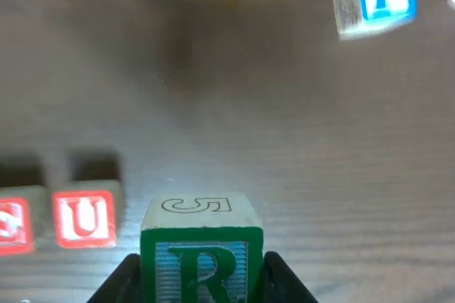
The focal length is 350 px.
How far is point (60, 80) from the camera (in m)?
0.206
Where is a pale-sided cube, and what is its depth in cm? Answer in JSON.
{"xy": [203, 232], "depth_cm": 8.1}
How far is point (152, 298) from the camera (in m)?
0.082
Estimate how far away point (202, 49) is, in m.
0.209
